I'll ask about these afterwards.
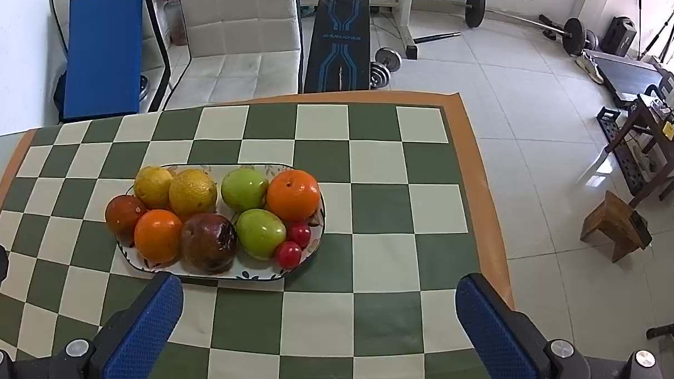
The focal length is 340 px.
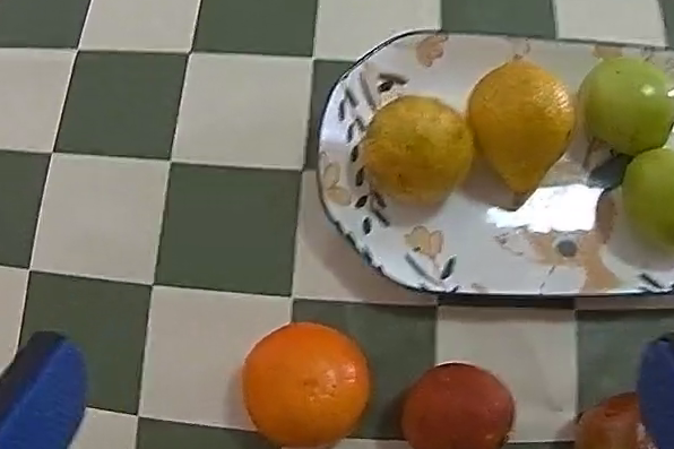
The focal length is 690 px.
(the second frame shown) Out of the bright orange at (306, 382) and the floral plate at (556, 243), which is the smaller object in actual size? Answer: The bright orange
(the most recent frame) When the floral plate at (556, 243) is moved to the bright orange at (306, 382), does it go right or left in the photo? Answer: Left
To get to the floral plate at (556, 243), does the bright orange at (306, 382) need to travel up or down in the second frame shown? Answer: Up
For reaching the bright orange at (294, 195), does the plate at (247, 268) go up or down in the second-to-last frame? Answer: Up
